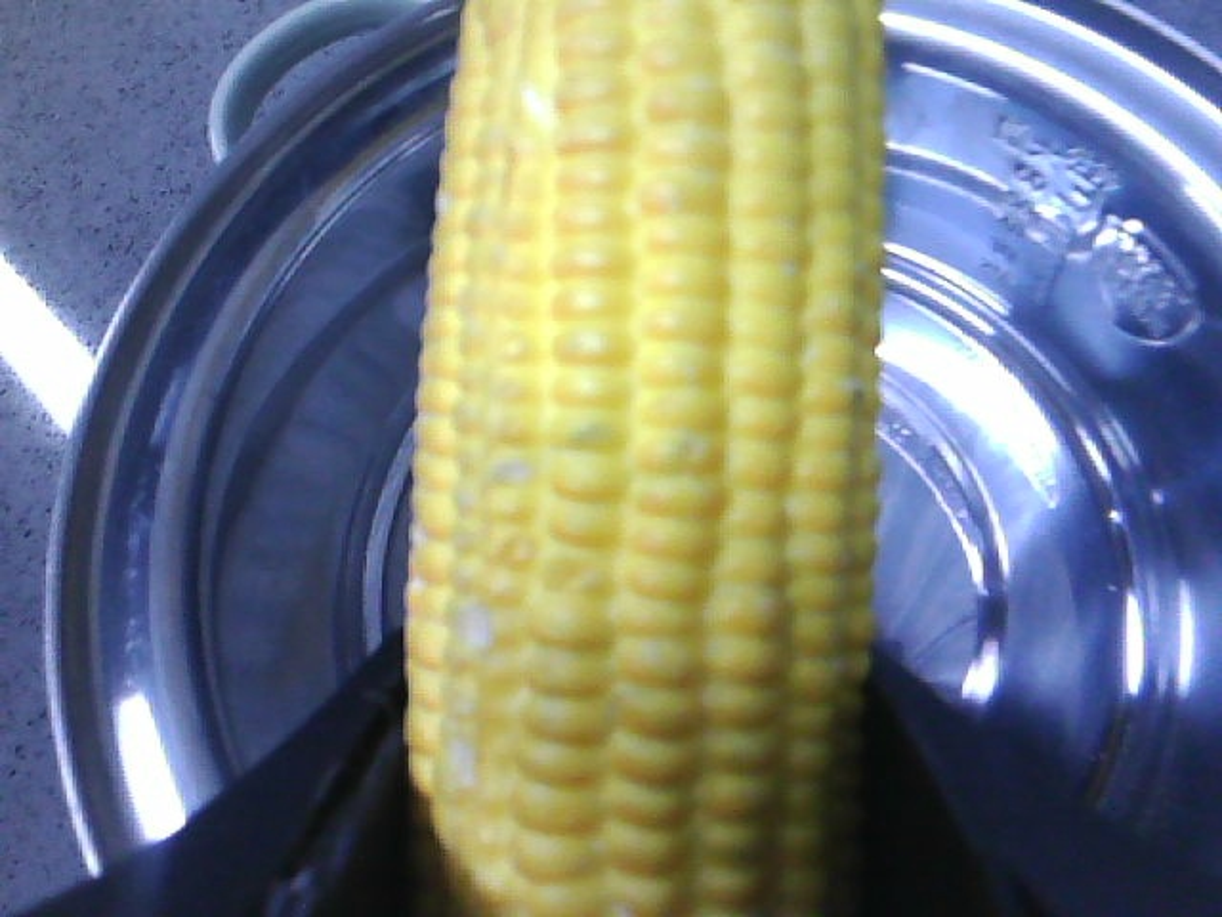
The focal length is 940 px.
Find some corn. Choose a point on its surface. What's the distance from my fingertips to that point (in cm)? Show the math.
Where the fingertips would meet: pixel (628, 694), depth: about 11.7 cm
Corn: pixel (642, 497), depth: about 8.1 cm
Forward = object depth - fingertip depth = 8.1 - 11.7 = -3.6 cm
Right of the fingertips: about 0.0 cm
Down from the fingertips: about -2.7 cm
Straight-line distance = sqrt(forward^2 + right^2 + down^2) = sqrt((-3.6)^2 + 0.0^2 + (-2.7)^2) = 4.5 cm
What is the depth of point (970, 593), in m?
0.230
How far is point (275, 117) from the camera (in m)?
0.193
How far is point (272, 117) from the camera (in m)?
0.193
